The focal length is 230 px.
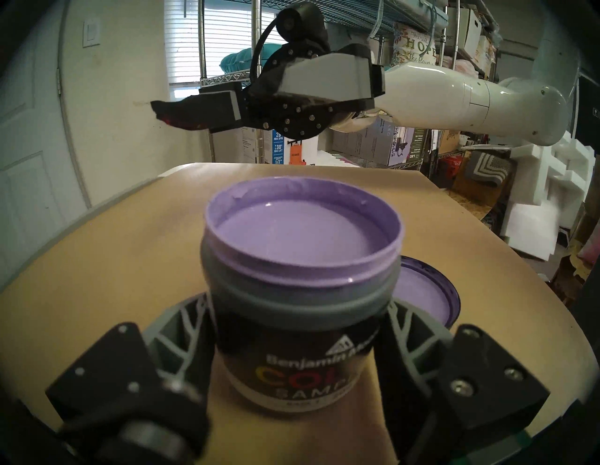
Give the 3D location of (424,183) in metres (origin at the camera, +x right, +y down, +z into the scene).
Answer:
(0.213, -0.081, 0.374)

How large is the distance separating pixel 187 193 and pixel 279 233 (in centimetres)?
25.9

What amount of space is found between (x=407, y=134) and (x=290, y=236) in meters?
1.358

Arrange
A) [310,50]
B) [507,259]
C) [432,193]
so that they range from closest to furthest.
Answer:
[310,50]
[507,259]
[432,193]

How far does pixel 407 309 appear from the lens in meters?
0.089

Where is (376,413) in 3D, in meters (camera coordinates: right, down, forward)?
(0.033, 0.079, 0.088)

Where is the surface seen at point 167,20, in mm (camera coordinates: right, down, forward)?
(-530, -844, 711)

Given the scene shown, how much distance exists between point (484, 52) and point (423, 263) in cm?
247.5

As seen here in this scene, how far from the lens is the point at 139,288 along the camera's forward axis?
0.145 metres

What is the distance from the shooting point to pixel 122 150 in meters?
0.794

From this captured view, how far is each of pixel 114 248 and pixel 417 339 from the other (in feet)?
0.765

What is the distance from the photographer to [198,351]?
0.073 m

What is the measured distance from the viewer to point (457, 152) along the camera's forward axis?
6.428ft

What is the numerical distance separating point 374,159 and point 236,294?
51.56 inches

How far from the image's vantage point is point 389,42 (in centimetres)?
127.3

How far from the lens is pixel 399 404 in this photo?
6.5cm

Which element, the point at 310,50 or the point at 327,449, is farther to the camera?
the point at 310,50

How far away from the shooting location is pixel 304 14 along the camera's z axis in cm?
15.7

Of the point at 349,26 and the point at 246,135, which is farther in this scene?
the point at 349,26

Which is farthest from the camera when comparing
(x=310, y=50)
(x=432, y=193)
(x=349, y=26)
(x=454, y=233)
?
(x=349, y=26)

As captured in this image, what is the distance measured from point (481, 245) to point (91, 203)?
3.897 ft

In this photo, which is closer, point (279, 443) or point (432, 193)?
point (279, 443)

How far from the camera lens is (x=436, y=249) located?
7.94 inches
